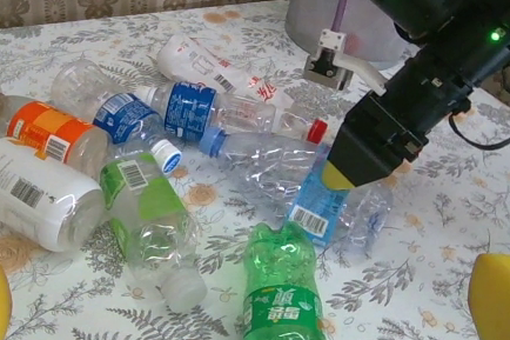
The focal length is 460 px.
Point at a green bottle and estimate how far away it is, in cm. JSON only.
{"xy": [284, 339], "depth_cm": 31.4}
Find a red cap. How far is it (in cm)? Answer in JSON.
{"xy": [319, 130], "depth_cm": 55.9}
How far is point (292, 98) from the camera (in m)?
0.647
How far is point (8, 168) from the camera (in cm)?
37.2
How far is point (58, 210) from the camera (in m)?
0.354
